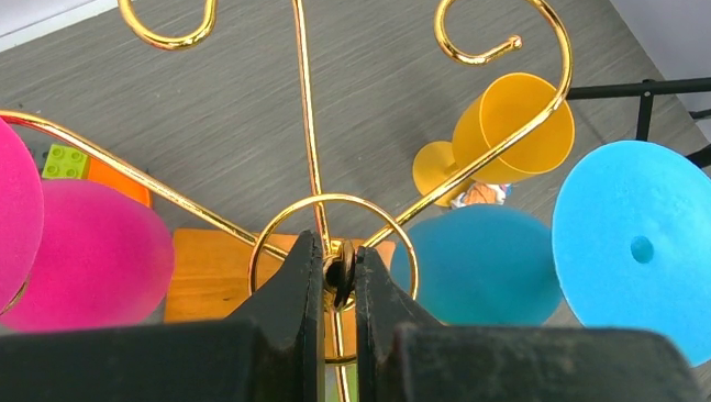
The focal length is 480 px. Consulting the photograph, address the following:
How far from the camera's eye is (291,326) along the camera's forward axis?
7.9 centimetres

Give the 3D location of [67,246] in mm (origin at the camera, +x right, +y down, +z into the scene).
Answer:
(-112, 18, 184)

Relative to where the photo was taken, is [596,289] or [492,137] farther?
[492,137]

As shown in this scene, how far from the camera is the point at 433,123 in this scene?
21.26 inches

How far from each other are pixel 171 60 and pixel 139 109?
2.46 inches

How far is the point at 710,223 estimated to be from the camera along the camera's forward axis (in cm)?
16.0

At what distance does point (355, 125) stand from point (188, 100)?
6.96 inches

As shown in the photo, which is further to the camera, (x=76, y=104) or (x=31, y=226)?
(x=76, y=104)

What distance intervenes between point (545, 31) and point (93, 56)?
52.8cm

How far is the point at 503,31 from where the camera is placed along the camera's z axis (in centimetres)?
58.7

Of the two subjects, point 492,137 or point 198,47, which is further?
point 198,47

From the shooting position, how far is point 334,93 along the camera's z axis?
52.2 cm

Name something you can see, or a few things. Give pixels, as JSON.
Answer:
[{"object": "gold wine glass rack", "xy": [301, 63]}, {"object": "blue glass", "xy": [647, 244]}]

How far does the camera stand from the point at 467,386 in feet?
0.106

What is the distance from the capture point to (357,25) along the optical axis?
546 mm

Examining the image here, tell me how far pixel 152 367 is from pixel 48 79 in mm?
533

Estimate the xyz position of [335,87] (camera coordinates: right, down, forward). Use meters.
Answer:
(-0.022, -0.126, 0.524)

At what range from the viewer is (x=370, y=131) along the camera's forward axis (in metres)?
0.522
